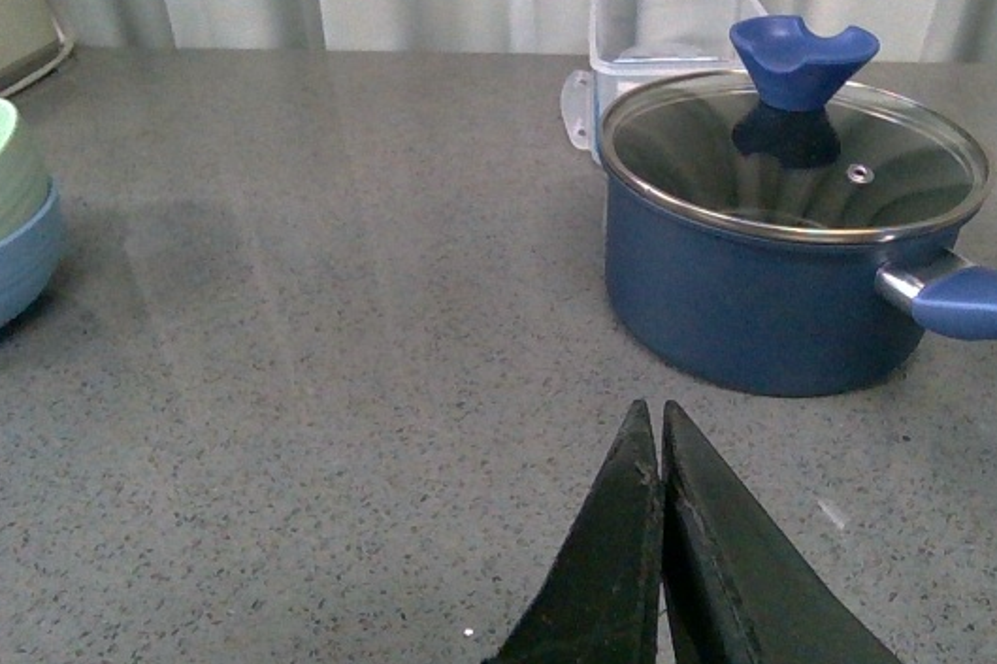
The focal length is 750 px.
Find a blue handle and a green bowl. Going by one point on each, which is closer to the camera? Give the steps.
Blue handle: at (796, 68), depth ≈ 29.9 cm
Green bowl: at (10, 178), depth ≈ 33.5 cm
Comparison: 29.9 < 33.5
Closer to the camera: blue handle
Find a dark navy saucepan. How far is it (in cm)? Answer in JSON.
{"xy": [805, 257], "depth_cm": 28.2}
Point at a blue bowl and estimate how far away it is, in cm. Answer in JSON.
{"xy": [14, 270], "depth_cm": 33.8}
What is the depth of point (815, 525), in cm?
27.4
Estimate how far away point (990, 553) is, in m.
0.27
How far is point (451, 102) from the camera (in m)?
0.62
